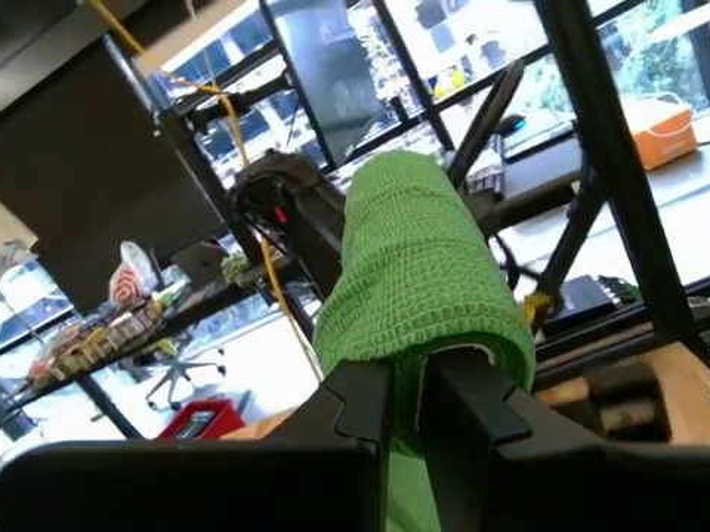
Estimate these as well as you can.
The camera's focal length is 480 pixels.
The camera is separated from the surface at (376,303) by 0.099 m.
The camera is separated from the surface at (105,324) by 2.349 m.
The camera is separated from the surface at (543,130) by 1.139 m.
